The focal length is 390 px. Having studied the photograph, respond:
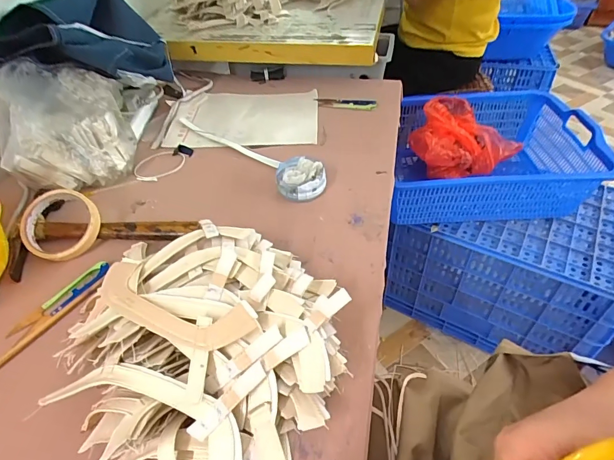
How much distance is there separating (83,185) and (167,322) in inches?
13.83

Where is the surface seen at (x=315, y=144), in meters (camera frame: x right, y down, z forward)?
(0.014, -0.141, 0.644)

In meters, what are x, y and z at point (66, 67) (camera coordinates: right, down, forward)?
(-0.335, -0.227, 0.541)

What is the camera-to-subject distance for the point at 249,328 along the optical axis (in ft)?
1.037

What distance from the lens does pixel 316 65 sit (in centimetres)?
76.7

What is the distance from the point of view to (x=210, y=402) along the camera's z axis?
0.968 feet

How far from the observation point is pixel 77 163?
21.02 inches

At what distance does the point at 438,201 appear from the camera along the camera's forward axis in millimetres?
874

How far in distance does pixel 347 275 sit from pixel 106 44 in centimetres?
50.7

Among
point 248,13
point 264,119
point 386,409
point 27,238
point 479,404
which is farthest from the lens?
point 248,13

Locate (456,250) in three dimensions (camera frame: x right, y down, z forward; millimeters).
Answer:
(367, 50, 956)

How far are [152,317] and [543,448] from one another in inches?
11.48

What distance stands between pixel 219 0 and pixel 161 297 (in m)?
0.713

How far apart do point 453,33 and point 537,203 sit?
0.463 m

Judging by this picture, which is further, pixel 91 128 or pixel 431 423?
pixel 91 128

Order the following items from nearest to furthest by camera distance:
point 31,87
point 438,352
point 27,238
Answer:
point 27,238
point 31,87
point 438,352

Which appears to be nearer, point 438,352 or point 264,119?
point 264,119

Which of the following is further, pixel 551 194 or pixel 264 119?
pixel 551 194

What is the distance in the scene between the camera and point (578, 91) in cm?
206.8

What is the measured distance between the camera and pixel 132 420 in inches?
11.04

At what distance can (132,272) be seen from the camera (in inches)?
14.41

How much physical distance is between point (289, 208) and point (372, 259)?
14.2 cm

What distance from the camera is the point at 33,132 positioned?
51.5 centimetres
